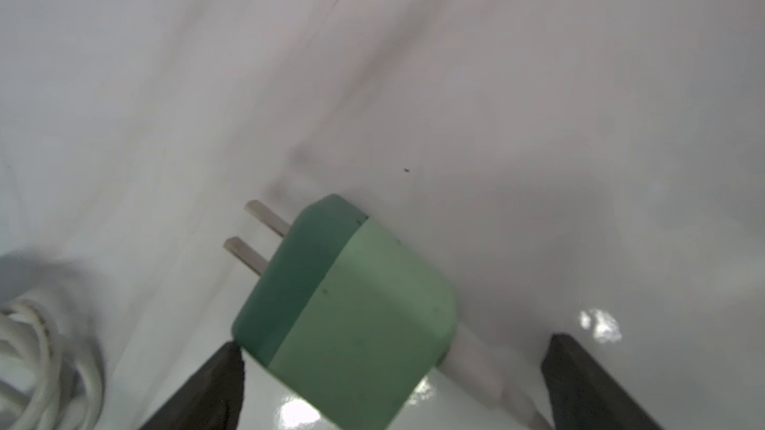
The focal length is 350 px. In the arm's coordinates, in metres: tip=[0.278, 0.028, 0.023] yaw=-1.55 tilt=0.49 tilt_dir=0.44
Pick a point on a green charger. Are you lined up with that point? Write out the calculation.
Green charger: pixel (345, 317)
Where the gripper would land: (386, 367)
Offset right in the picture ≈ -0.006 m
Offset up in the picture ≈ 0.018 m
Picture right, in the arm's axes = (cos(yaw), sin(yaw)) = (cos(-1.55), sin(-1.55)) = (0.021, -1.000)
Picture up, in the arm's axes = (-sin(yaw), cos(yaw)) = (1.000, 0.021)
Move = offset right * picture right + offset up * picture up = -0.006 * (0.021, -1.000) + 0.018 * (1.000, 0.021) = (0.018, 0.006) m
Goal = tip + move = (0.278, 0.028) + (0.018, 0.006) = (0.296, 0.034) m
Distance to move = sqrt(0.018^2 + 0.006^2) = 0.019 m
Lined up (within 0.02 m)? 0.019 < 0.02, so yes
